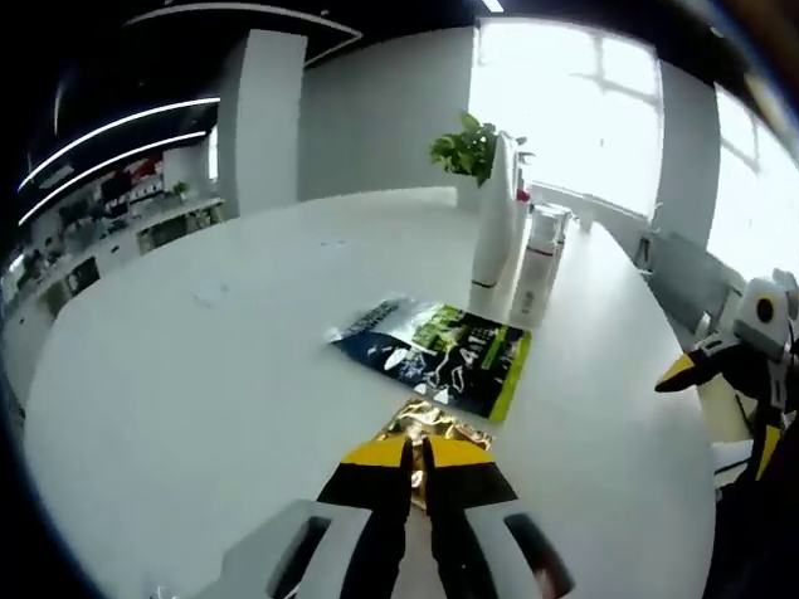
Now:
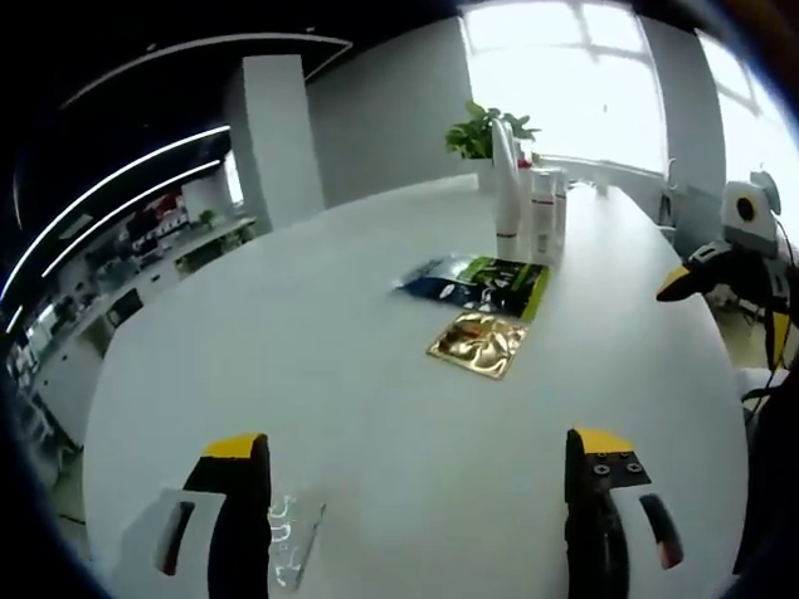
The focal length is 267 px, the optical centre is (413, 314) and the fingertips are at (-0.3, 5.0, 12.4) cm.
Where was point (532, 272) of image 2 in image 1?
[510, 342]
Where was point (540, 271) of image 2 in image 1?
[519, 340]
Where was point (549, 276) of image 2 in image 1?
[528, 348]
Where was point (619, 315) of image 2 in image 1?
[607, 416]
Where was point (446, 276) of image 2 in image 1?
[398, 333]
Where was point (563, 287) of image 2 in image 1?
[543, 367]
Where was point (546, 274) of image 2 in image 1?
[526, 347]
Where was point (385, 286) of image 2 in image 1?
[319, 336]
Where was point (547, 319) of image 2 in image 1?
[521, 420]
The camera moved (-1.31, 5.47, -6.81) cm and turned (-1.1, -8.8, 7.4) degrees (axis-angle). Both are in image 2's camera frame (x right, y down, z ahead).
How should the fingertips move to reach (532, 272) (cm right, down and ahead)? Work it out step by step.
In image 1: (510, 342)
Lens distortion: too large to triangulate
Depth ~ 28.1 cm
Right of the camera ~ 13.6 cm
Down from the camera ~ -4.9 cm
Offset = (right, down, depth) - fingertips = (13.6, -4.9, 28.1) - (-0.3, 5.0, 12.4) = (13.9, -9.9, 15.7) cm
Between the fingers? no
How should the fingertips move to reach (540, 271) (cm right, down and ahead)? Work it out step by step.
In image 1: (519, 340)
Lens distortion: too large to triangulate
Depth ~ 28.2 cm
Right of the camera ~ 14.7 cm
Down from the camera ~ -5.1 cm
Offset = (right, down, depth) - fingertips = (14.7, -5.1, 28.2) - (-0.3, 5.0, 12.4) = (15.0, -10.1, 15.8) cm
Between the fingers? no
